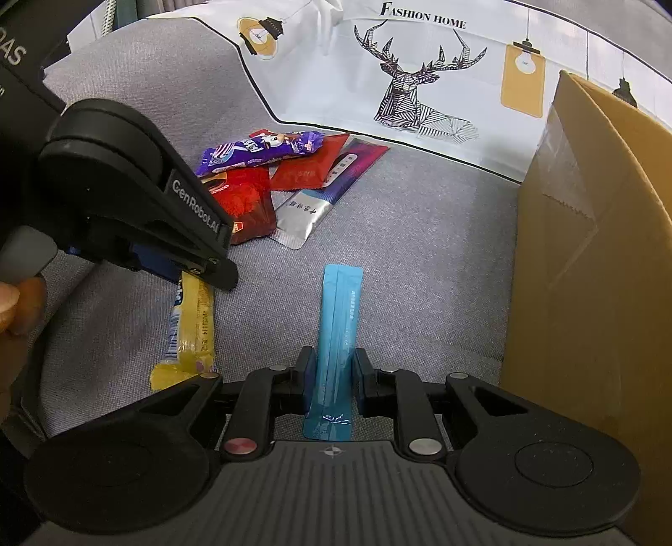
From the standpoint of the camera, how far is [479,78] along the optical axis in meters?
0.321

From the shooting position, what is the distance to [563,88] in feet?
0.531

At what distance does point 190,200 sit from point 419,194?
21.4 centimetres

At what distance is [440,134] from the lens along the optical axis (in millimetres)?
316

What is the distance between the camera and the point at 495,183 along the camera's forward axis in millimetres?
275

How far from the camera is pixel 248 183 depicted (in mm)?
261

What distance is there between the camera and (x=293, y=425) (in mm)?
138

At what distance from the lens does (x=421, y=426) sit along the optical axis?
65mm

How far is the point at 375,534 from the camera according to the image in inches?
1.39

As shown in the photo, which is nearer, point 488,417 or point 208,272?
point 488,417

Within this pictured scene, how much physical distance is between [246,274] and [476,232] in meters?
0.180

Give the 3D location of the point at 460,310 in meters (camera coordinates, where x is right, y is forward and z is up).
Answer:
(0.082, 0.193, -0.019)

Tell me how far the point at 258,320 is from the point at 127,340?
0.096m

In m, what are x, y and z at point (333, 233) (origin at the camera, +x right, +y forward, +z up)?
(-0.001, 0.233, 0.036)

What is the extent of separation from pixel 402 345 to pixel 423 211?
0.121 metres

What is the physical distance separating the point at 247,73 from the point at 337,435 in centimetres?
35.2

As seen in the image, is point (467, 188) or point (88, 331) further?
point (467, 188)

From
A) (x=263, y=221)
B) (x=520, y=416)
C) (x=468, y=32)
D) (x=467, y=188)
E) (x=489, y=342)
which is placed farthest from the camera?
(x=468, y=32)

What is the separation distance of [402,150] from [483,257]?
0.148 metres

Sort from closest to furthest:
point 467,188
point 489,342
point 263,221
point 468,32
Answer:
point 489,342
point 263,221
point 467,188
point 468,32

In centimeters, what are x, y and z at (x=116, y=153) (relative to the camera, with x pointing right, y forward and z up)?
(-5.0, 5.4, 2.9)

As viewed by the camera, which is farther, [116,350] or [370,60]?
[370,60]

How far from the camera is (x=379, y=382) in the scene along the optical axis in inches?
4.00
